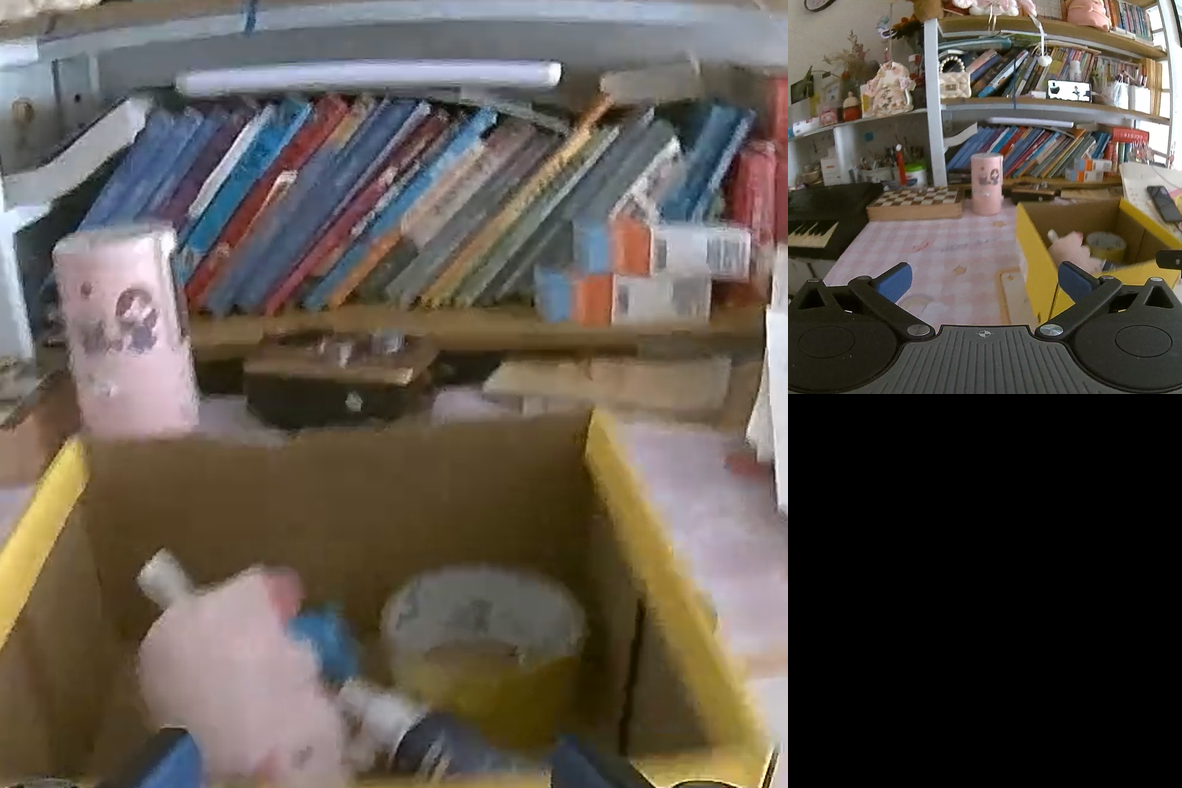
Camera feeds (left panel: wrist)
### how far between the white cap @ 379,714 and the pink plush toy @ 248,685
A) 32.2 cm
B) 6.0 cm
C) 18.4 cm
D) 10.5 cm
B)

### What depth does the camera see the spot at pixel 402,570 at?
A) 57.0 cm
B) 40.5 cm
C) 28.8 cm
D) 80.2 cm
B)

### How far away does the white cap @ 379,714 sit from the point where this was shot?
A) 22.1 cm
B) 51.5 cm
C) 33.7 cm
C)

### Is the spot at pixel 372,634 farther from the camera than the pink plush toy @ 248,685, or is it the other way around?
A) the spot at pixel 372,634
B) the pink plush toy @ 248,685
A)

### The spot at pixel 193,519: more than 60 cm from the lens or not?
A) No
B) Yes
A)

